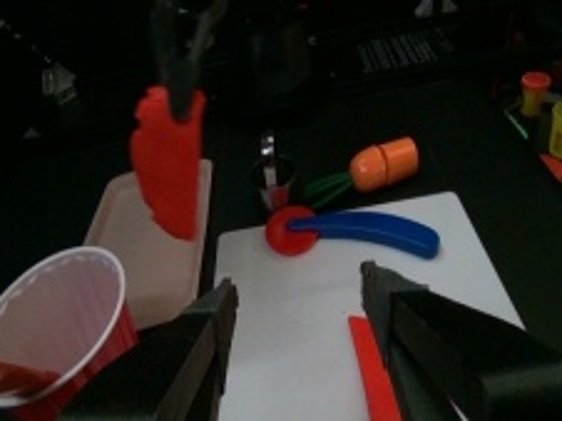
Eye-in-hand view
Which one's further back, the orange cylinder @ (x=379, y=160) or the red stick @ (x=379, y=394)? The orange cylinder
